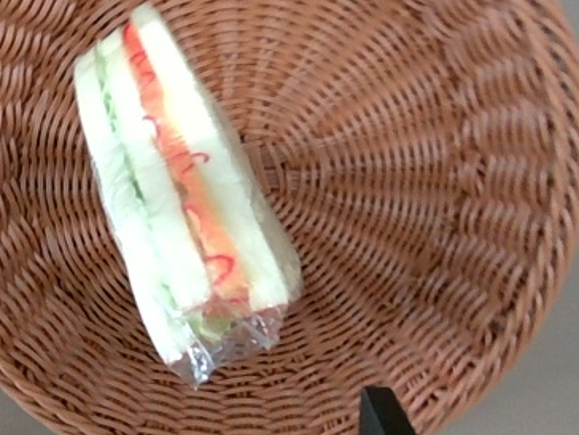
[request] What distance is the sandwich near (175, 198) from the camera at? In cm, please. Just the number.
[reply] 21.5
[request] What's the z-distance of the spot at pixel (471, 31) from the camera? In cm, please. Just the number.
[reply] 27.6
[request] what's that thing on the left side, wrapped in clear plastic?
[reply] a sandwich
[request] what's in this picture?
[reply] a plastic-wrapped sandwich with white bread and orange and green fillings lies in a round brown wicker basket, with a dark gripper tip poking in at the bottom edge.
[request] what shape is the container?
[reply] round
